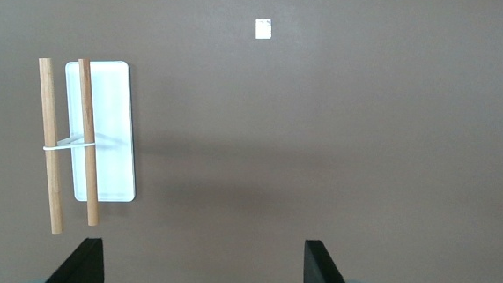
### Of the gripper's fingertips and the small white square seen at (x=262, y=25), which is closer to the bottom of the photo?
The gripper's fingertips.

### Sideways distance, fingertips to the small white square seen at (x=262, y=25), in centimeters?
7 cm to the right.

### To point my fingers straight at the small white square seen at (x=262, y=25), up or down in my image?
Up.

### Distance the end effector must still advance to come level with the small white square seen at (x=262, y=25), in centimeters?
40 cm.

